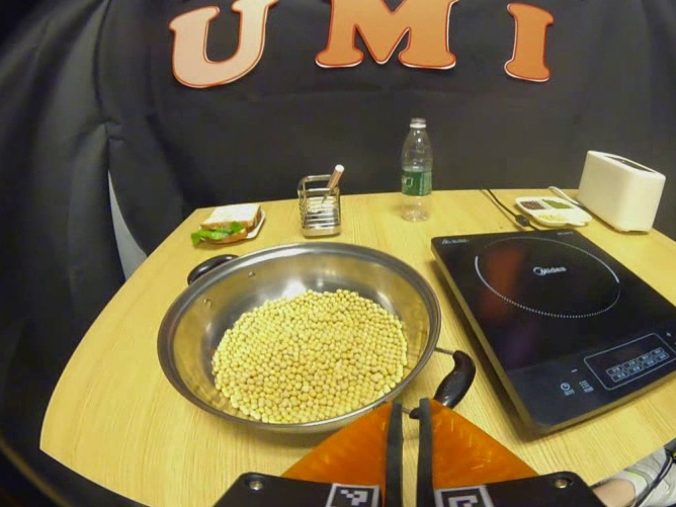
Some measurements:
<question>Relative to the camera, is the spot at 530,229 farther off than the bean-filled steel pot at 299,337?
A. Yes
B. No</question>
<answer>A</answer>
